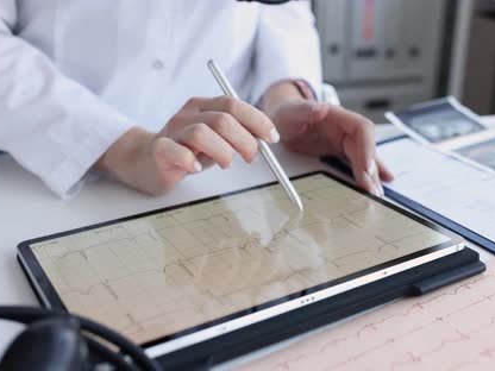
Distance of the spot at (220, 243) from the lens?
about 727 mm
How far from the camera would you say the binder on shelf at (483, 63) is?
about 1757 mm
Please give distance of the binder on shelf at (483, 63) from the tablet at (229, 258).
about 1155 mm
